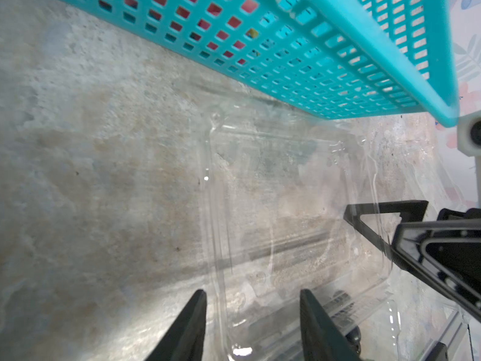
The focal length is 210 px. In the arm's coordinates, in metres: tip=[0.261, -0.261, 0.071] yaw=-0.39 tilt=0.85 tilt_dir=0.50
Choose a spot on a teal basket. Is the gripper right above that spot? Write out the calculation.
Teal basket: pixel (347, 56)
Spot straight below the gripper: (206, 271)
Error right in the picture ≈ 0.040 m
Error up in the picture ≈ 0.115 m
Picture right, in the arm's axes = (cos(yaw), sin(yaw)) = (cos(-0.39), sin(-0.39)) = (0.925, -0.380)
Picture up, in the arm's axes = (-sin(yaw), cos(yaw)) = (0.380, 0.925)
Move = error right × picture right + error up × picture up = 0.040 × (0.925, -0.380) + 0.115 × (0.380, 0.925) = (0.081, 0.091) m
Goal = tip + move = (0.261, -0.261) + (0.081, 0.091) = (0.342, -0.170) m
Length of the move = √(0.081² + 0.091²) = 0.122 m
Lined up (within 0.02 m)? 0.122 ≥ 0.02, so no
